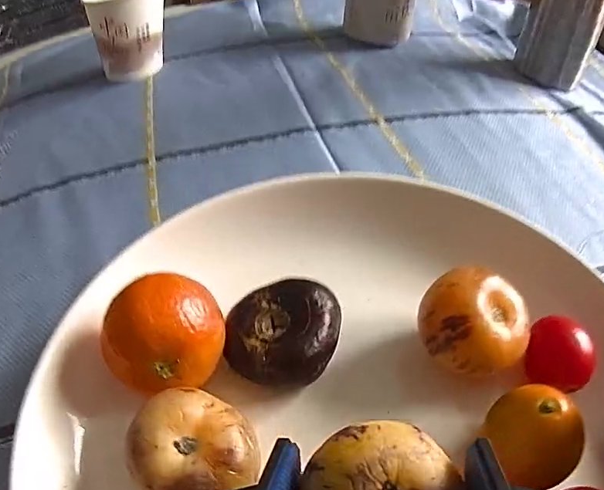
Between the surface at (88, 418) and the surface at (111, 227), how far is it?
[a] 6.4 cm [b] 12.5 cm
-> b
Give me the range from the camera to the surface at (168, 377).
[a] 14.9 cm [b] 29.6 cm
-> a
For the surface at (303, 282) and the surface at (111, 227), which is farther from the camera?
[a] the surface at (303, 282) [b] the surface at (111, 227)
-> b
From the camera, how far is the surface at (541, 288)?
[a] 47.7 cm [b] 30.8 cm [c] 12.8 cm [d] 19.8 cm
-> d
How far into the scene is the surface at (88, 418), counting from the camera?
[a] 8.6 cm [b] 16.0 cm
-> b
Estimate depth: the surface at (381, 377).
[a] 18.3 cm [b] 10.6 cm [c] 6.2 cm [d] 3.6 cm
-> a
